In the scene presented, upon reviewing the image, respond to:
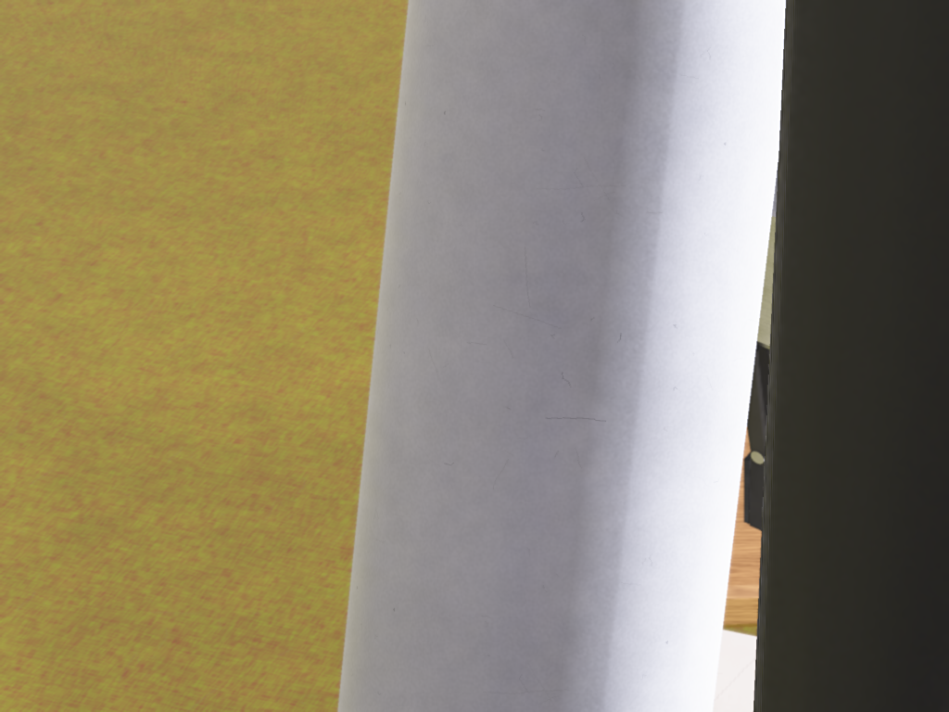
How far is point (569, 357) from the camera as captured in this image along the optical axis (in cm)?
60.5

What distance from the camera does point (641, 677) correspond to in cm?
62.2

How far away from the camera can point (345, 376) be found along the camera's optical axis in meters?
3.11

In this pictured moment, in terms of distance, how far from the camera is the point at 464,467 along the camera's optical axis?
61.3cm

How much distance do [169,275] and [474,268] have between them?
9.019 feet

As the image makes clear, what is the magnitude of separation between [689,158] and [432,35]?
0.06m

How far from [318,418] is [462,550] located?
2.40 meters

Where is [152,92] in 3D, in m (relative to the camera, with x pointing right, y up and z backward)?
(-0.426, 0.348, -3.878)

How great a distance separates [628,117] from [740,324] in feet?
0.18

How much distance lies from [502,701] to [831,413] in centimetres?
25.8

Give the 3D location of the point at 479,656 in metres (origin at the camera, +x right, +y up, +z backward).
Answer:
(0.001, -0.063, -0.617)

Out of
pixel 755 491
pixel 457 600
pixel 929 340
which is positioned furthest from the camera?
pixel 755 491

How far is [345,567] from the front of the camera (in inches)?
107.66

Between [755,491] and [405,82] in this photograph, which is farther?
[755,491]

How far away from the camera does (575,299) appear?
23.75 inches

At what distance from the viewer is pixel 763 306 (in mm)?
835

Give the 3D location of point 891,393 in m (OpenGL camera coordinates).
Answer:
(0.051, -0.005, -0.363)

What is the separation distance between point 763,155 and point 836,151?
269mm

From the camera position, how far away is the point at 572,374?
60.6 centimetres

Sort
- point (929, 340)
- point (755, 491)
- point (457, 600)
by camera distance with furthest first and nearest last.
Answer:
point (755, 491) > point (457, 600) > point (929, 340)

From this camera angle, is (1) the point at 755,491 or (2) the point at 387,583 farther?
(1) the point at 755,491

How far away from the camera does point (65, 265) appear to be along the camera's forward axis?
3.35 m
